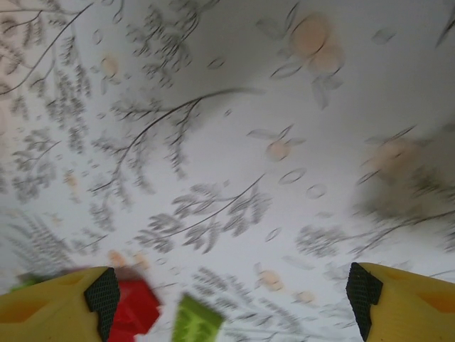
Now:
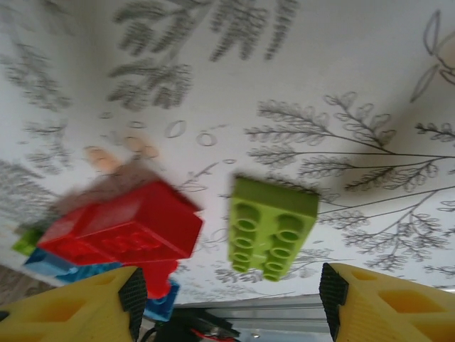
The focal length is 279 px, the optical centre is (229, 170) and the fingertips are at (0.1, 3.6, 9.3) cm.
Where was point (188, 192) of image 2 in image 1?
[157, 292]
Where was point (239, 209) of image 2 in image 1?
[180, 313]
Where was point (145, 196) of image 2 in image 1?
[133, 288]
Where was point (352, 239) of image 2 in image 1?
out of view
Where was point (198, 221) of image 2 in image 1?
[157, 313]
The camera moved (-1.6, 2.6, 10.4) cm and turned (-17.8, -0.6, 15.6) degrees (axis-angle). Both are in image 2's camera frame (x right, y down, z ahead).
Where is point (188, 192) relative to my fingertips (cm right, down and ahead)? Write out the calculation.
Match in image 1: (157, 292)
Lens distortion: small, but there's too little parallax to triangulate reliably
Depth by eye: about 12.4 cm
Right of the camera = (x - centre x) * depth / focal length = (188 - 229) * 12.4 / 279 = -1.8 cm
Down from the camera = (y - centre y) * depth / focal length = (192 - 170) * 12.4 / 279 = 1.0 cm
From the fingertips = (right, down, depth) - fingertips = (-1.8, 1.0, 12.4) - (0.1, 3.6, 9.3) = (-1.9, -2.6, 3.1) cm
Would the fingertips close on that exact spot? no
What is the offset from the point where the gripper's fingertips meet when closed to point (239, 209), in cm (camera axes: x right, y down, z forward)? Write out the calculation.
Match in image 1: (180, 313)
Lens distortion: small, but there's too little parallax to triangulate reliably
Depth by eye: about 10.5 cm
Right of the camera = (x - centre x) * depth / focal length = (239 - 229) * 10.5 / 279 = 0.4 cm
Down from the camera = (y - centre y) * depth / focal length = (209 - 170) * 10.5 / 279 = 1.5 cm
From the fingertips = (right, down, depth) - fingertips = (0.4, 1.5, 10.5) - (0.1, 3.6, 9.3) = (0.3, -2.1, 1.2) cm
Would the fingertips close on that exact spot? no
